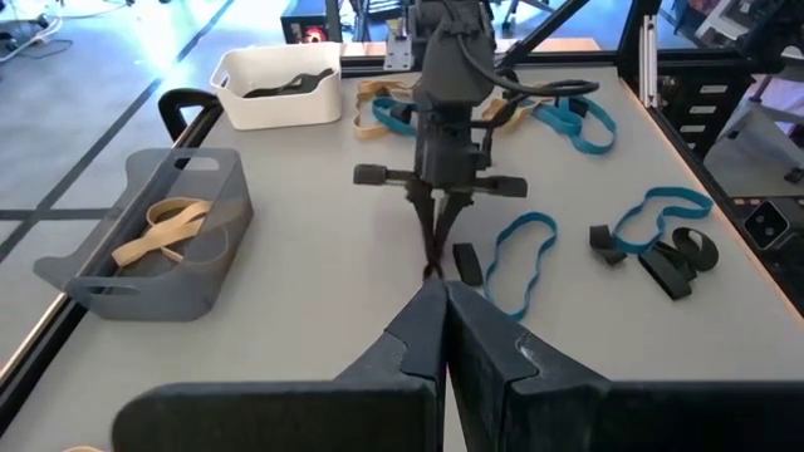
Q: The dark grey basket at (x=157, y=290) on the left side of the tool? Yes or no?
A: yes
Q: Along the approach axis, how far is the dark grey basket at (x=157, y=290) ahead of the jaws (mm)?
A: 226 mm
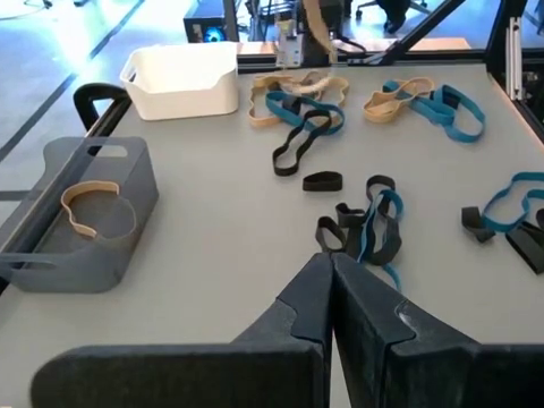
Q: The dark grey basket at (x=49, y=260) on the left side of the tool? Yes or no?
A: yes
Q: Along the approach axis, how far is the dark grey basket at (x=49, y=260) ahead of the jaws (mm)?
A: 218 mm
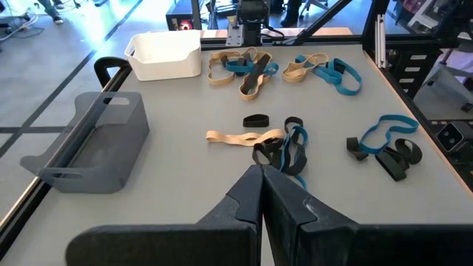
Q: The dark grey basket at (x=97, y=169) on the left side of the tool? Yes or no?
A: yes
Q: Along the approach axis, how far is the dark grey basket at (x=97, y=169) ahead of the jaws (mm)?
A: 223 mm
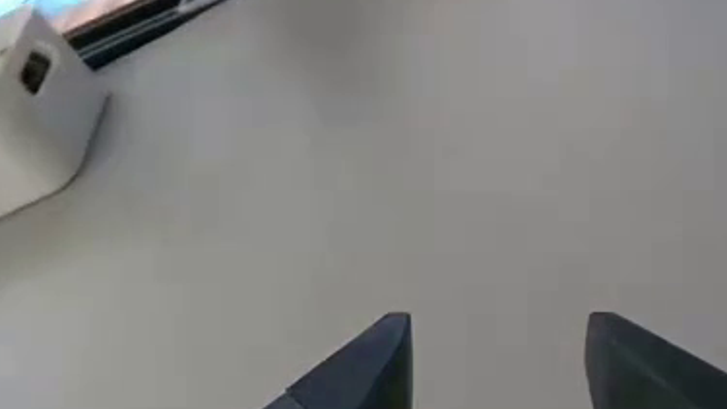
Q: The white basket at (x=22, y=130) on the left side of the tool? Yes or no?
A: yes
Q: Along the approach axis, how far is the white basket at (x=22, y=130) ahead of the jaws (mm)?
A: 313 mm
